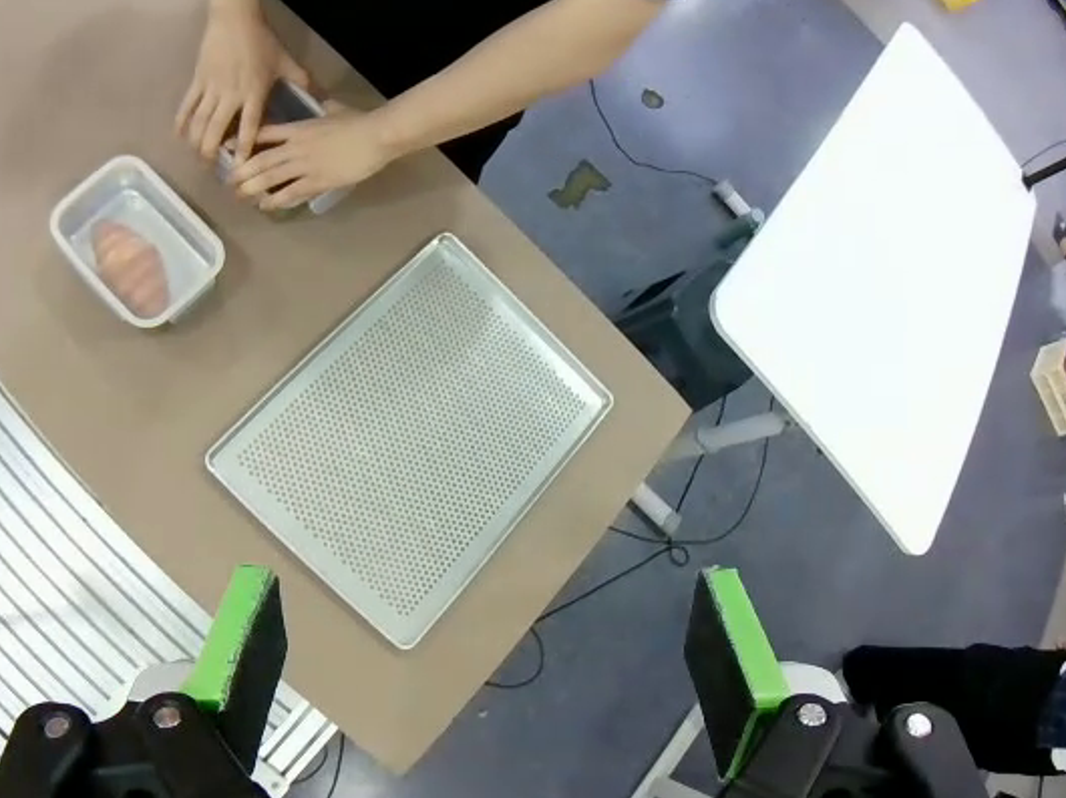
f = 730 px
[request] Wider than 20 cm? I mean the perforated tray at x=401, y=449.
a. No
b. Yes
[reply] b. Yes
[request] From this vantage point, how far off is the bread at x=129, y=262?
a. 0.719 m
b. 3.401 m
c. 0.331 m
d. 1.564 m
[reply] a. 0.719 m
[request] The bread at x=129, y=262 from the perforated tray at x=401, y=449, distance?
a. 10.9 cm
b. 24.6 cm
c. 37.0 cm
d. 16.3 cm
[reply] c. 37.0 cm
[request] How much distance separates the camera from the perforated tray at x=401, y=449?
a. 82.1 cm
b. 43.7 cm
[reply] a. 82.1 cm
